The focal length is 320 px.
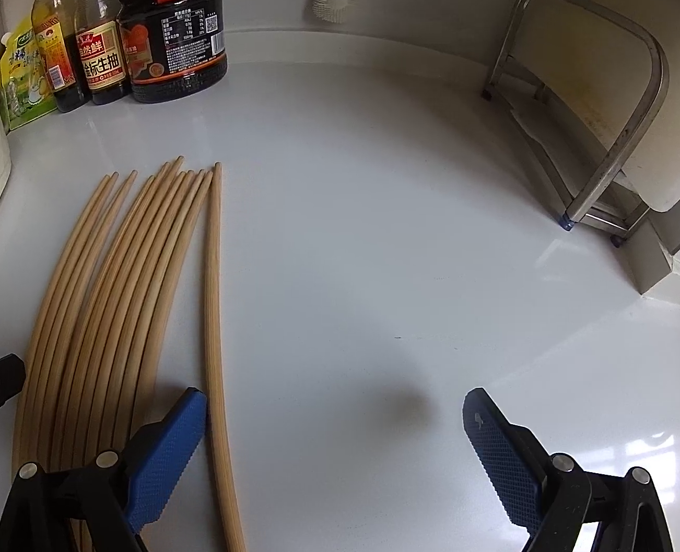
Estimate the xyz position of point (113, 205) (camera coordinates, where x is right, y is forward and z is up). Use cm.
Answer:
(-13.3, 15.2, 4.6)

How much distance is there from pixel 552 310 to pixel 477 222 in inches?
2.67

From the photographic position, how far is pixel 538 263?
6.62 inches

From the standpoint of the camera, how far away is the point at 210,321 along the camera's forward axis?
124 mm

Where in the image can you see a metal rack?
(594,128)

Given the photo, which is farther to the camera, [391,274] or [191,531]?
[391,274]

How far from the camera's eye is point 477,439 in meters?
0.090

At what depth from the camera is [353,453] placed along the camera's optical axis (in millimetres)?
104

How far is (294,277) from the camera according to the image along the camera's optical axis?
0.142m

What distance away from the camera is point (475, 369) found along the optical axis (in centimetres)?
12.7

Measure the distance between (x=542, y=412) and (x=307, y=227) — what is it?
0.480 ft

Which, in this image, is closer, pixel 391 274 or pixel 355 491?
pixel 355 491

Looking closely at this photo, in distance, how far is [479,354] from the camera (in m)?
0.131

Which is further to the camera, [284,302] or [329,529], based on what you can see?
[284,302]

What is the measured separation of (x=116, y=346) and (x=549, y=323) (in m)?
0.212

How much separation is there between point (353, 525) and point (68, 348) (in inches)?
5.76

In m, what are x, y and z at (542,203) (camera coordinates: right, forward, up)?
(0.153, 0.204, 0.059)

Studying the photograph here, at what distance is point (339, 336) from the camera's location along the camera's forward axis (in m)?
0.129
